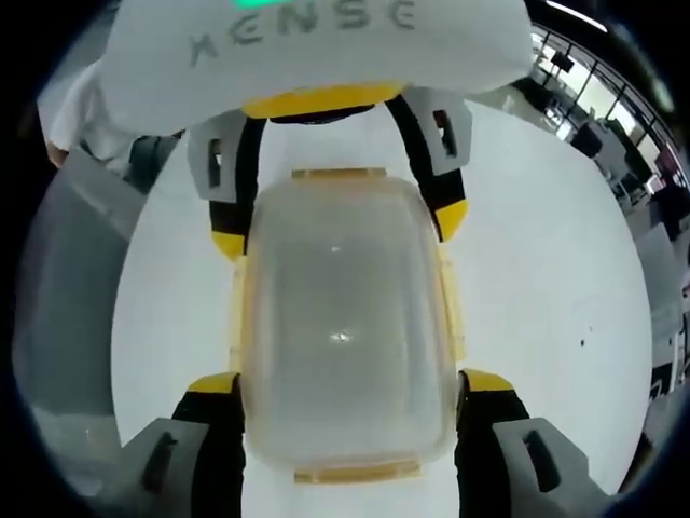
Range to point 390,292? Use cm. About 13.9 cm from the camera.
Next, the distance between point 405,248 and point 249,357. Use cm. My estimate is 12.0 cm.
Need depth of point 417,435 from the camera. Use cm. It's roughly 10.4 cm from the lens.
Find the distance between point 478,130 and the camera. Use cm. It's 29.6 cm away.
Tell me if point 316,419 is nearer to the camera than 20 cm. Reply YES or NO. YES
What's the depth of point 405,248 in this frame? Use cm. Looks like 14.8 cm.
Point 478,130 to point 316,419, how far? Use cm. They're about 44.5 cm apart.
What's the distance to point 264,350 from the camera position? Use cm. About 12.1 cm.
